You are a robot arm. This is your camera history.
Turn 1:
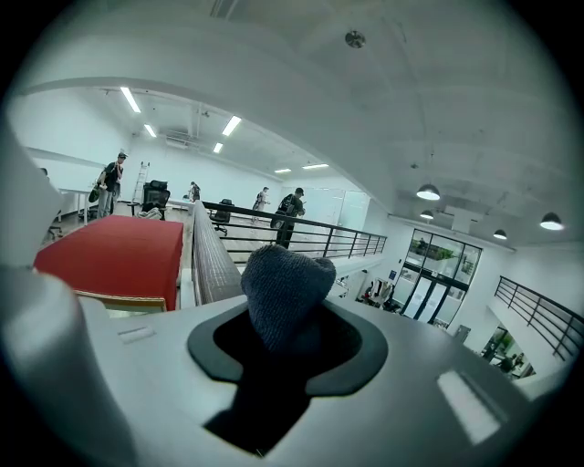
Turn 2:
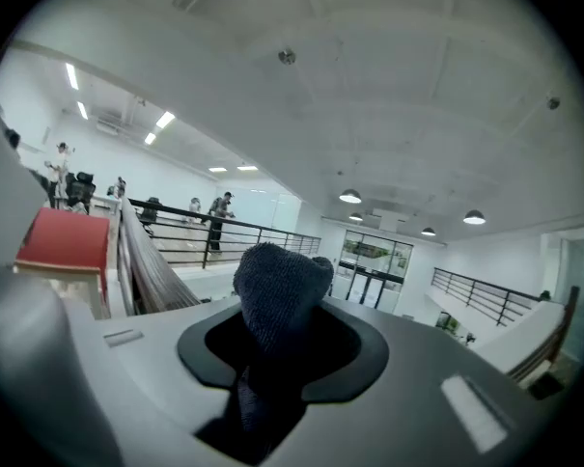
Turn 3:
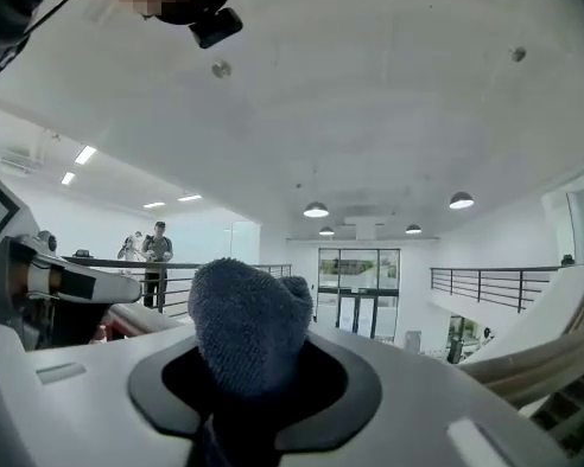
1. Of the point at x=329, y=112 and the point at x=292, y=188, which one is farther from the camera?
The point at x=292, y=188.
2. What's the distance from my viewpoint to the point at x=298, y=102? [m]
2.28 meters.
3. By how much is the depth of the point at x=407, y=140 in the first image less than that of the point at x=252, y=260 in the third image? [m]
2.58 meters.
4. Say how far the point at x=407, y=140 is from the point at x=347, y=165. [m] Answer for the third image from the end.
1.64 meters.
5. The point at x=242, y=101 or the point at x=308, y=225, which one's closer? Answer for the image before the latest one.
The point at x=242, y=101.
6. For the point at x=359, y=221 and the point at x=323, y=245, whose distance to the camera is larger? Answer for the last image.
The point at x=323, y=245.
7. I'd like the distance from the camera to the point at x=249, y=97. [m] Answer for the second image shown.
1.64 meters.
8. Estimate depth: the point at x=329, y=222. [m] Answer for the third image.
6.63 meters.
